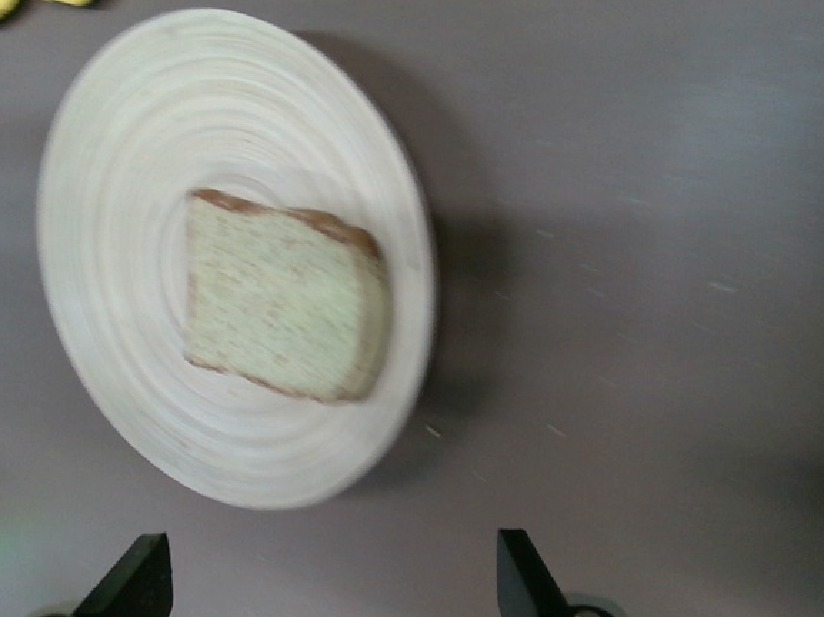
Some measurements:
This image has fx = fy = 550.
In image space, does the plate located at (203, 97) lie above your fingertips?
Yes.

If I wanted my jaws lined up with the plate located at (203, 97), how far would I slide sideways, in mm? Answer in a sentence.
In the left-right direction, the plate located at (203, 97) is displaced from the claw by 89 mm left.

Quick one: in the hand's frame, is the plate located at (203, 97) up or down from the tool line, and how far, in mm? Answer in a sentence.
The up/down offset of the plate located at (203, 97) from the tool axis, in the end effector's frame, is 185 mm up.

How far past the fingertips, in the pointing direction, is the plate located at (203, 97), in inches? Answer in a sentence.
The approach-axis offset between the TCP and the plate located at (203, 97) is 7.6 in.

